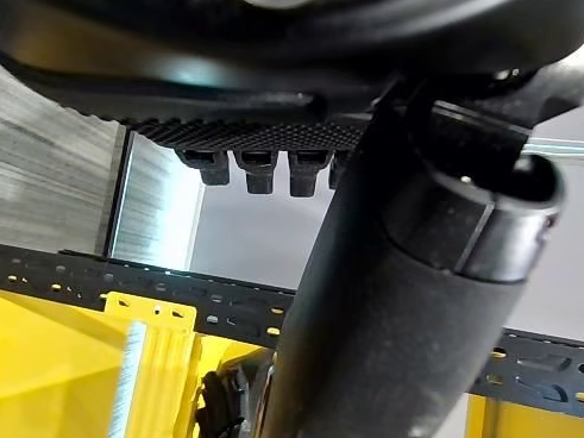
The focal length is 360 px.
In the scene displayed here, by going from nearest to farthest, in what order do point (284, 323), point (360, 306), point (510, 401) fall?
point (360, 306) → point (284, 323) → point (510, 401)

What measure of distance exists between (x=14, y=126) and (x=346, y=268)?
90.6 cm

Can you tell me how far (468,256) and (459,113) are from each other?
0.075 feet

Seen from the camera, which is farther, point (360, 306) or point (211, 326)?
point (211, 326)

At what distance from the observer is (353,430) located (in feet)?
0.262

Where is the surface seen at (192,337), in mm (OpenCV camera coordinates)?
(-94, 111, 336)

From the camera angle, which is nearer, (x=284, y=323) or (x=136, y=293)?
(x=284, y=323)

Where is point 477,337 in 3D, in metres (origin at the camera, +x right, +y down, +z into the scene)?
(0.035, 0.022, 0.067)

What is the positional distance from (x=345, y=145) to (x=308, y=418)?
0.208ft

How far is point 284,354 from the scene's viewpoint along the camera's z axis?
9.0 cm

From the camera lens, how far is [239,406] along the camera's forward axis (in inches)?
12.51

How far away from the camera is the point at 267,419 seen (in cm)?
10.1

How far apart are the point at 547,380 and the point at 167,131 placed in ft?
1.057

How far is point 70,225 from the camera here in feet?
2.908

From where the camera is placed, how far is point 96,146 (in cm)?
92.9

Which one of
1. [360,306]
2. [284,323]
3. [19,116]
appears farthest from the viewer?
[19,116]

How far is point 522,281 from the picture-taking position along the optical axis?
2.49 inches

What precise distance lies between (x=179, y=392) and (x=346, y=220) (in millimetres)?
326

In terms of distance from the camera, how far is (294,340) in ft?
0.282

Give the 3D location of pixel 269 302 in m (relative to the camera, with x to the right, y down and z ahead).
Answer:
(-0.021, 0.077, 0.326)

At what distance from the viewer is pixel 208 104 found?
61mm

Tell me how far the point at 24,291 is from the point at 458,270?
452 millimetres

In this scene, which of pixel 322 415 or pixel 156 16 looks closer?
pixel 156 16
